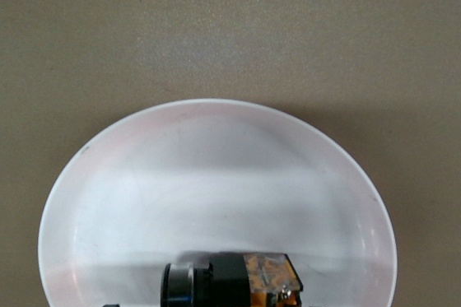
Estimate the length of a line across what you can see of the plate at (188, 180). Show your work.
Actual span ≈ 17.9 cm
Opposite edges: (39, 247), (395, 247)
Span in pixels = 395 - 39 = 356 px
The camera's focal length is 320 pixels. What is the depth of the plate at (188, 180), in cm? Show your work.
Distance = focal length · actual span / span in pixels = 320 · 17.9 / 356 = 16.1 cm
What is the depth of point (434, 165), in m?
0.160
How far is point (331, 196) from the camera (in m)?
0.165
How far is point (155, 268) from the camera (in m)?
0.186
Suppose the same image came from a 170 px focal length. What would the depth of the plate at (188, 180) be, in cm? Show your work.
Distance = focal length · actual span / span in pixels = 170 · 17.9 / 356 = 8.5 cm
